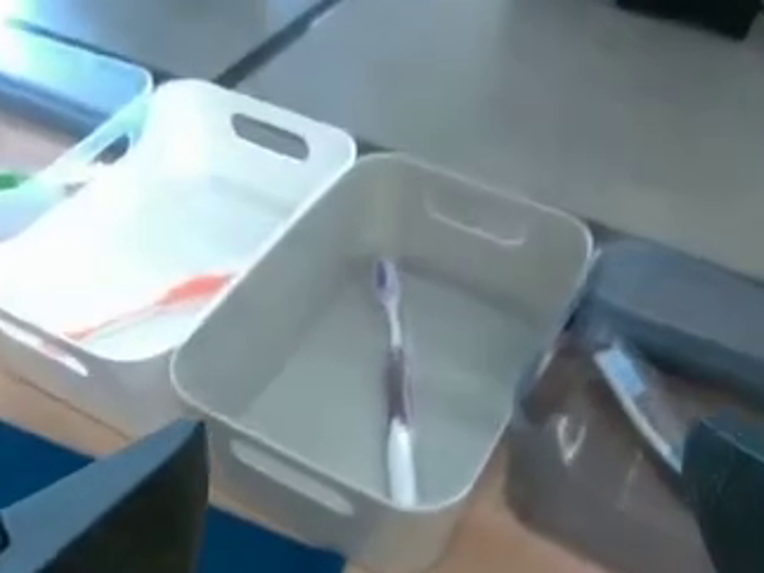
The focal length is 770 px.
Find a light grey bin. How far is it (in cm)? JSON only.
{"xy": [280, 358], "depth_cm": 41.9}
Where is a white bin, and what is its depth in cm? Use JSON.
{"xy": [190, 204], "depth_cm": 50.3}
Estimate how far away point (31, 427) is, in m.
0.40
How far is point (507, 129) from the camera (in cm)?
216.0
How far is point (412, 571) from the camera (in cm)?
34.6
